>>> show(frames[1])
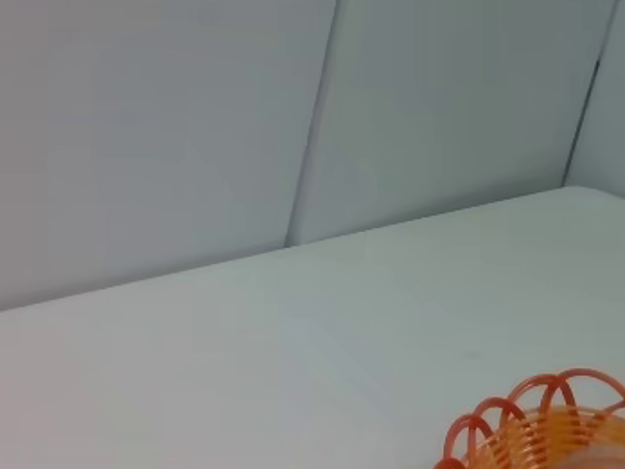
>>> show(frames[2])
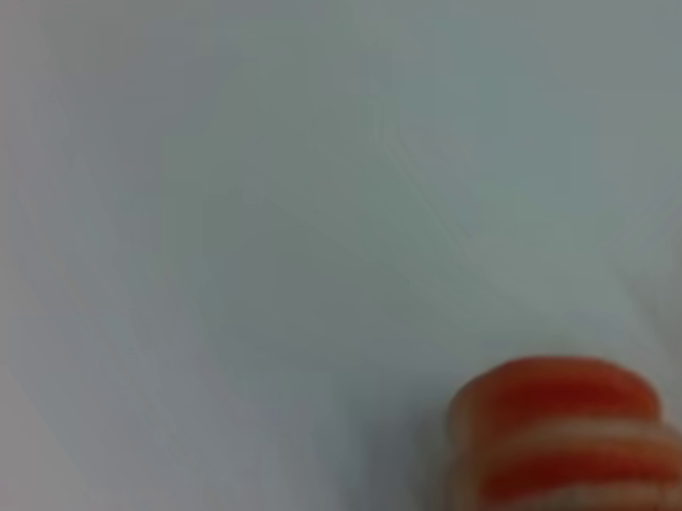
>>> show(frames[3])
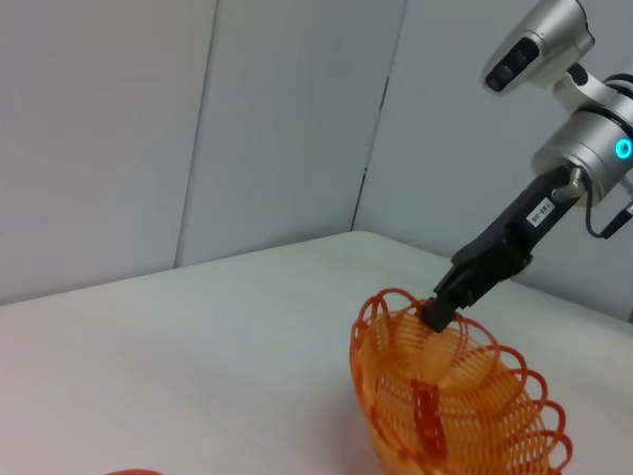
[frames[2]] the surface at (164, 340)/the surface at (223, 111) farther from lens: the surface at (223, 111)
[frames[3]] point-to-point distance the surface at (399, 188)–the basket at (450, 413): 0.538 metres
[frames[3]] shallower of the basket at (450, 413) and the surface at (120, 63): the basket at (450, 413)
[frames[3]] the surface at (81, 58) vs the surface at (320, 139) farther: the surface at (320, 139)
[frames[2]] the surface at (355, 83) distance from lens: 0.357 metres
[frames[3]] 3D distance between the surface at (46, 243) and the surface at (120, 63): 0.147 metres
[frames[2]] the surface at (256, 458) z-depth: 0.275 metres
